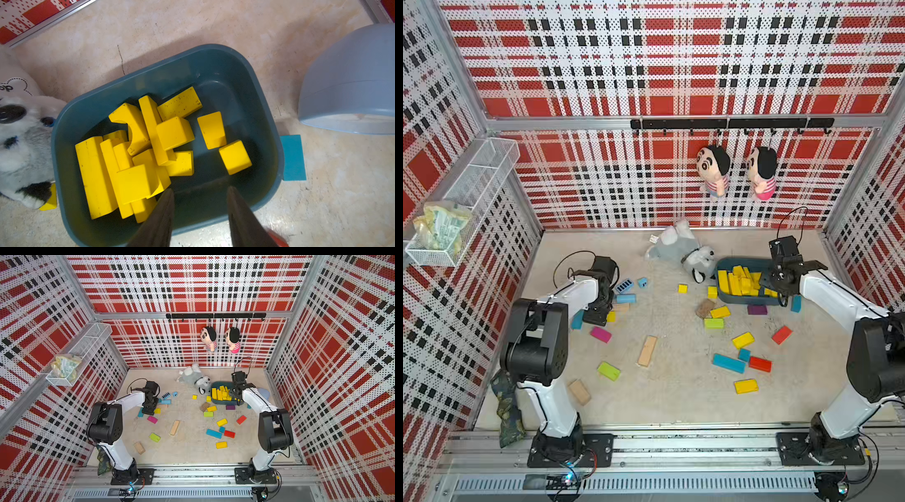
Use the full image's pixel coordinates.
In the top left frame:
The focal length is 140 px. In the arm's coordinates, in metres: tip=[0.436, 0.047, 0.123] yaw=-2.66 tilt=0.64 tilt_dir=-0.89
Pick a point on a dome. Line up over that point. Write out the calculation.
Dome: at (350, 86)
Going straight down, the gripper lands at: (210, 172)
Error right in the image ≈ 0.118 m
Error up in the image ≈ 0.079 m
Image right, in the arm's axes = (cos(yaw), sin(yaw)) = (cos(-2.66), sin(-2.66)) = (-0.886, -0.463)
Image up, in the arm's axes = (-sin(yaw), cos(yaw)) = (0.463, -0.886)
Move = error right × image right + error up × image up = 0.118 × (-0.886, -0.463) + 0.079 × (0.463, -0.886) = (-0.068, -0.125) m
Goal = tip + move = (0.436, 0.047) + (-0.068, -0.125) = (0.368, -0.078) m
Length of the move = √((-0.068)² + (-0.125)²) = 0.142 m
Lined up before the move (within 0.02 m)? 0.142 ≥ 0.02, so no
